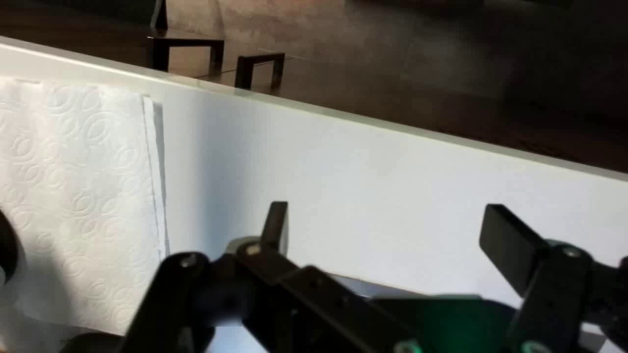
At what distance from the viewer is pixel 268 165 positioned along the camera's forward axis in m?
0.331

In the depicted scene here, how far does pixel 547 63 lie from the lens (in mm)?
1037

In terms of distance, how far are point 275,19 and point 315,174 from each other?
35.58 inches

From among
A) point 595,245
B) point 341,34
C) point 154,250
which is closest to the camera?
point 595,245

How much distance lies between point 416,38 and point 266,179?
0.895 metres

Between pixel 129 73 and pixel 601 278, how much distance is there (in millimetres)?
348

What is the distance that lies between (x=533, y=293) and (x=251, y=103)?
26.6cm

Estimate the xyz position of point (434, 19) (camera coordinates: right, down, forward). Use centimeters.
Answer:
(34.0, -45.5, 103.4)

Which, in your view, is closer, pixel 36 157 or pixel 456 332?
pixel 456 332

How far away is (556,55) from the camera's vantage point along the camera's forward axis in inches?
40.47

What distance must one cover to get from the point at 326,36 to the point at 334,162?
0.867 metres

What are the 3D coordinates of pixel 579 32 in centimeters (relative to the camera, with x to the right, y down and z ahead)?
(73.2, -40.6, 100.3)

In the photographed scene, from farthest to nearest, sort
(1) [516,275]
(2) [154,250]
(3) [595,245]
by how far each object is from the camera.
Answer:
(2) [154,250], (3) [595,245], (1) [516,275]

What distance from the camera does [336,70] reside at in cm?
106.9

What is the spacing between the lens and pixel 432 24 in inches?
40.87

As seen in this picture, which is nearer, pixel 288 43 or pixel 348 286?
pixel 348 286

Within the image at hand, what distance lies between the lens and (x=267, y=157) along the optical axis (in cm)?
32.9

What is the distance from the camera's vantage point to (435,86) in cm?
109.8

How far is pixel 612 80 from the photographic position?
1.034m

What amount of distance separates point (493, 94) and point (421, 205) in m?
0.917

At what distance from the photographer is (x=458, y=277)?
349mm

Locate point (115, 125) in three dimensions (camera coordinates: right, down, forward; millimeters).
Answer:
(-182, -48, 328)

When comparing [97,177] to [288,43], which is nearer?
[97,177]
